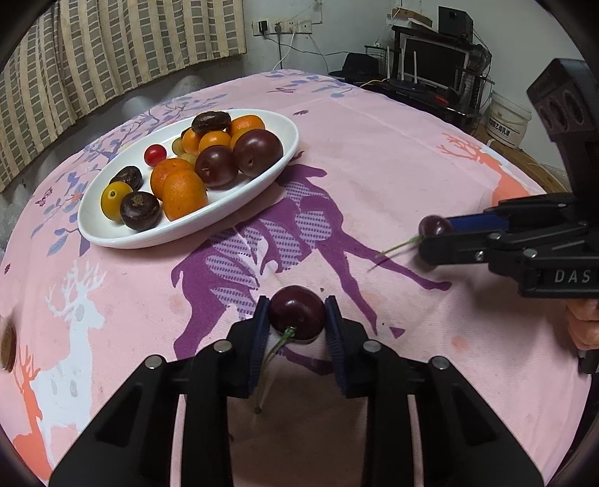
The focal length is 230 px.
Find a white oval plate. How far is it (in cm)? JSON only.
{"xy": [179, 233], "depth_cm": 13.9}
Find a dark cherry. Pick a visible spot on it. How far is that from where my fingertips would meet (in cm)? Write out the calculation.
Where the fingertips would meet: pixel (295, 306), depth ≈ 13.1 cm
Dark cherry: pixel (297, 313), depth ≈ 10.4 cm
Ahead = object depth − fingertip depth = 10.4 − 13.1 = -2.7 cm
Right of the fingertips ≈ 0.1 cm
Down from the fingertips ≈ -0.4 cm
Total distance = √(ahead² + right² + down²) = √((-2.7)² + 0.1² + (-0.4)²) = 2.7 cm
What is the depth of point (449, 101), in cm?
68.0
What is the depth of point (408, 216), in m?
0.170
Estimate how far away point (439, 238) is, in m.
0.111
